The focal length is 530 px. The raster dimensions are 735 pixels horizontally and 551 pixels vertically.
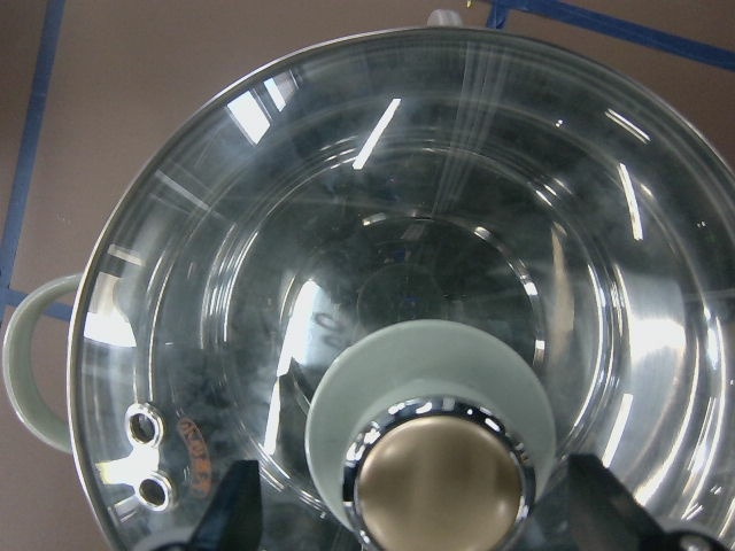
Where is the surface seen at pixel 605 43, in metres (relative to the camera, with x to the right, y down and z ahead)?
(0.126, -0.125, 0.289)

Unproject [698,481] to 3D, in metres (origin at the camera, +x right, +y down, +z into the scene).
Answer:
(0.117, 0.076, 0.190)

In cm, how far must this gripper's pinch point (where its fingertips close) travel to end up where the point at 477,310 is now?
11.7

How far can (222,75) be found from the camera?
11.65 inches

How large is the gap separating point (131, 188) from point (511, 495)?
14.5 cm

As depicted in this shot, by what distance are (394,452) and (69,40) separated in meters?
0.30

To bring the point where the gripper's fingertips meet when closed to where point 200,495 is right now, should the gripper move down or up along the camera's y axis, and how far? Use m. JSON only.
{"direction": "down", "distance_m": 0.022}

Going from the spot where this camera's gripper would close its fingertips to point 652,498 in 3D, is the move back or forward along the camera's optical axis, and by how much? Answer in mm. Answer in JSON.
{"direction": "forward", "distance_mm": 41}

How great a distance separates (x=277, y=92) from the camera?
0.564 ft

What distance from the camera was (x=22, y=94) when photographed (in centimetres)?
30.0

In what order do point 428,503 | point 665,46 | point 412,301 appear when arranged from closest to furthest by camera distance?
point 428,503, point 412,301, point 665,46

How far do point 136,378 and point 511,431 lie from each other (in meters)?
0.13

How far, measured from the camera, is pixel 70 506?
32.8cm

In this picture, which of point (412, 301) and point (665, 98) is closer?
point (412, 301)

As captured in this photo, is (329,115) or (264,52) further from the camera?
(264,52)

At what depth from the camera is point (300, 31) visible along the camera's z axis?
29.2 cm

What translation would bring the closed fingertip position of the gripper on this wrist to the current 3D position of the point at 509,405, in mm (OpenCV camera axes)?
(25, -24, -18)

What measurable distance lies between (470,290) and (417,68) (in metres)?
0.12

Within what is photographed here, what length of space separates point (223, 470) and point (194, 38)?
0.750ft

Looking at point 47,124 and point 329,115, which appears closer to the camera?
point 329,115

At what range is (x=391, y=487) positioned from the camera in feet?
0.41

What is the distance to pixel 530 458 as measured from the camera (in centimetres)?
12.9

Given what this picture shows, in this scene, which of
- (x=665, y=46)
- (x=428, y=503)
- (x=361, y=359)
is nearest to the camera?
(x=428, y=503)

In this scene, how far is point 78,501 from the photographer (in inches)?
12.89

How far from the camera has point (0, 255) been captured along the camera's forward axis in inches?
12.25

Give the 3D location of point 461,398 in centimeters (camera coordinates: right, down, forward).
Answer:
(2.1, 3.1, 12.8)

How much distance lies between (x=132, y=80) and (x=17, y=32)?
0.07 m
